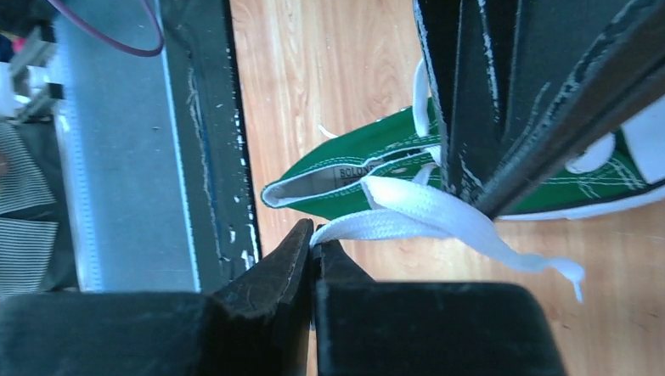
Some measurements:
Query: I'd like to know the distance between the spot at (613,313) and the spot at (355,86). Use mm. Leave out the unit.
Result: 223
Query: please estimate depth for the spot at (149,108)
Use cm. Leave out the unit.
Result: 49.7
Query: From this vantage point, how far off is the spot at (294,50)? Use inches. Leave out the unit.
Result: 12.9
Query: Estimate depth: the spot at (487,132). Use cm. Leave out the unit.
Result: 10.3
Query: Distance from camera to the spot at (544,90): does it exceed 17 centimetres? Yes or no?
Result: no
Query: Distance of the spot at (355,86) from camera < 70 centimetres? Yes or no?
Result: yes
